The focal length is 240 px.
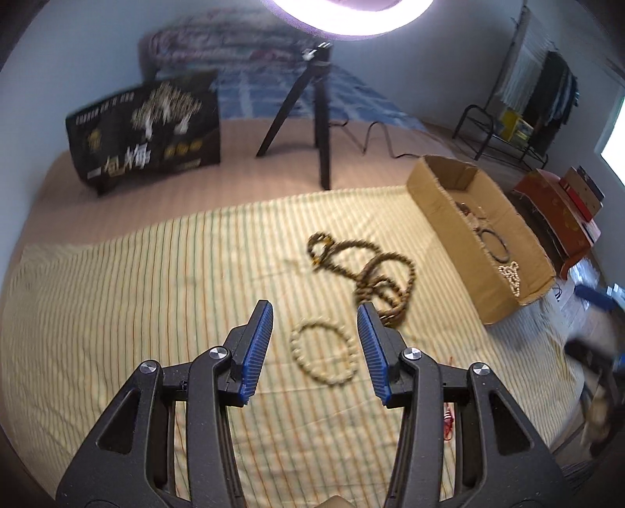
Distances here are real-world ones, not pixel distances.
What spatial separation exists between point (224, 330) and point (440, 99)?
2213mm

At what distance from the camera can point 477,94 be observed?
4.854ft

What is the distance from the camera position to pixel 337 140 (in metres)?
0.434

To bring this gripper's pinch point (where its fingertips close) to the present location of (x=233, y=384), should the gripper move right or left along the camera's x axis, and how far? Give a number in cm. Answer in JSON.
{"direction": "left", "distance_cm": 2.6}

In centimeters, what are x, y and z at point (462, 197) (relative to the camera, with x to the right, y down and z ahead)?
(28.0, -9.2, 38.2)

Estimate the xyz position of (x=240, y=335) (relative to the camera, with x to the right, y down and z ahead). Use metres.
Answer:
(-0.030, 0.037, 0.092)

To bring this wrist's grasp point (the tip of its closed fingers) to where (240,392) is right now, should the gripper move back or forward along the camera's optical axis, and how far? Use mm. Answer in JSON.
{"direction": "back", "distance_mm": 66}

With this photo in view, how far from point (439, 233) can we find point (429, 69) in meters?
1.828

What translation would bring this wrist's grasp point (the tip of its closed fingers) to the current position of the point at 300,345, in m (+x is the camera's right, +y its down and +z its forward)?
(-0.010, 0.049, 0.062)

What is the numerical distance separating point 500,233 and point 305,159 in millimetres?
368

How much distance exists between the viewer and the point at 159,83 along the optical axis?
210 millimetres

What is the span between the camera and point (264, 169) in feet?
1.118

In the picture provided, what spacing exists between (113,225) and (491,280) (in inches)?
17.98

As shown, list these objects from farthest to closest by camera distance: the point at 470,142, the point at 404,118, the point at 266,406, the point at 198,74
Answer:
the point at 470,142
the point at 404,118
the point at 198,74
the point at 266,406

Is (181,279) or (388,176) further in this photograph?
(388,176)

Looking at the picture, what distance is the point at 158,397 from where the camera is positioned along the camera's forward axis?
5.4cm

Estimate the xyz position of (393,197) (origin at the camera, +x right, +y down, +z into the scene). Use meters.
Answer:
(0.119, -0.072, 0.340)

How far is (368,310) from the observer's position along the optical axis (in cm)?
11.0

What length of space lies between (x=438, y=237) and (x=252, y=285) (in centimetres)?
25.1

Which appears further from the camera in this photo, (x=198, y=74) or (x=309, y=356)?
(x=198, y=74)

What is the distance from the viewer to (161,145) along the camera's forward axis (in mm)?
255

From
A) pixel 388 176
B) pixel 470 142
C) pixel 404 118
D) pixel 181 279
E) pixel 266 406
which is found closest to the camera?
pixel 266 406

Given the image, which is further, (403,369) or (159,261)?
(159,261)

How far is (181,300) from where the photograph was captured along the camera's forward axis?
0.196m

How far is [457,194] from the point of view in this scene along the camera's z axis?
1.261ft

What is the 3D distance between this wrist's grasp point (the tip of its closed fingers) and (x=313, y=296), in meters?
0.093

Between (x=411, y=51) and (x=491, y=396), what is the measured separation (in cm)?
195.5
